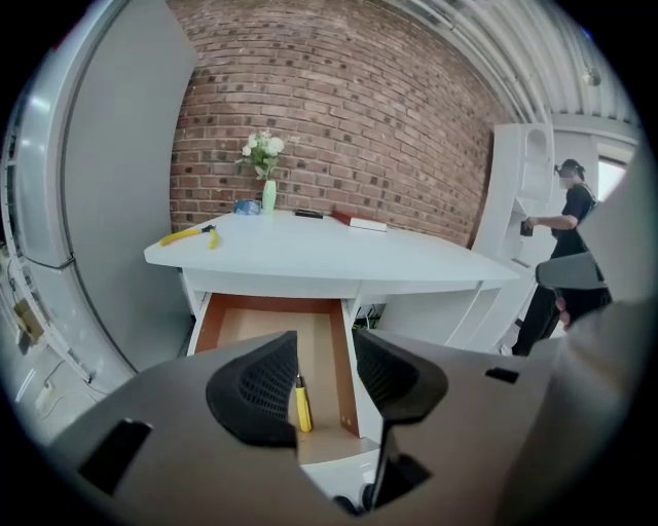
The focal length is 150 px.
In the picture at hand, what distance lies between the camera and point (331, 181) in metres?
0.695

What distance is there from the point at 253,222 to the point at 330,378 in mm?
407

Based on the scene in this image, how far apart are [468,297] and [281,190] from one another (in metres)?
0.891

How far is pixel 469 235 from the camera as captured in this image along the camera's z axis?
3.655ft

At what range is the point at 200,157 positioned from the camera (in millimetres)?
499

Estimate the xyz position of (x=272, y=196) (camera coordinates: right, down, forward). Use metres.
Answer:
(-0.230, -0.266, 0.604)

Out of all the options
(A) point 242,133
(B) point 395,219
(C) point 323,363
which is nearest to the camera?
(C) point 323,363

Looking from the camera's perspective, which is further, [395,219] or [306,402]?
[395,219]

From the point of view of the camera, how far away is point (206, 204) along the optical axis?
590mm

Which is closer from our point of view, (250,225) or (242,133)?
(250,225)

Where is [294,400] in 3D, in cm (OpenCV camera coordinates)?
(-6.7, 28.4, 24.6)

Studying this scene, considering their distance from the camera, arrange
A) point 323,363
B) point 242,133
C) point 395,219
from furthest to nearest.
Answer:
point 395,219, point 242,133, point 323,363

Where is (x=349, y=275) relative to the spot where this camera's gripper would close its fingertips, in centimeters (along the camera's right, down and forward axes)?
(1.9, -3.3, 8.6)

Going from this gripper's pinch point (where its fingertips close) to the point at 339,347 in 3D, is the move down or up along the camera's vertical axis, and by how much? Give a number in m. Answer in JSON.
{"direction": "down", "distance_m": 0.131}

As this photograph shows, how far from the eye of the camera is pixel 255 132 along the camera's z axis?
0.523 meters

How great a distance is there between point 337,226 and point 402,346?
0.459 metres

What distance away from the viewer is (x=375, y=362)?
2.88 inches

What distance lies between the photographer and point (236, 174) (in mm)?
579

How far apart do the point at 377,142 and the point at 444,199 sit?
63.4 cm

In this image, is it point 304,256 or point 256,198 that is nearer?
point 304,256

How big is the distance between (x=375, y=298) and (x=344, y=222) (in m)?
0.537

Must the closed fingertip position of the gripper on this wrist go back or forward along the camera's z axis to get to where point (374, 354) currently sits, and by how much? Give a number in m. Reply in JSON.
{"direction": "back", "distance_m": 0.036}

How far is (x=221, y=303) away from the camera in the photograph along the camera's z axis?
307mm

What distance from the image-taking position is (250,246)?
0.210 meters

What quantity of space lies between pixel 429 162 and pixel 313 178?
731 mm

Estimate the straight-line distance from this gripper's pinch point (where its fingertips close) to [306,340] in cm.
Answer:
27.1

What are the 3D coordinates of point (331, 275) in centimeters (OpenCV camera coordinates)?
(0.4, 2.0, 18.9)
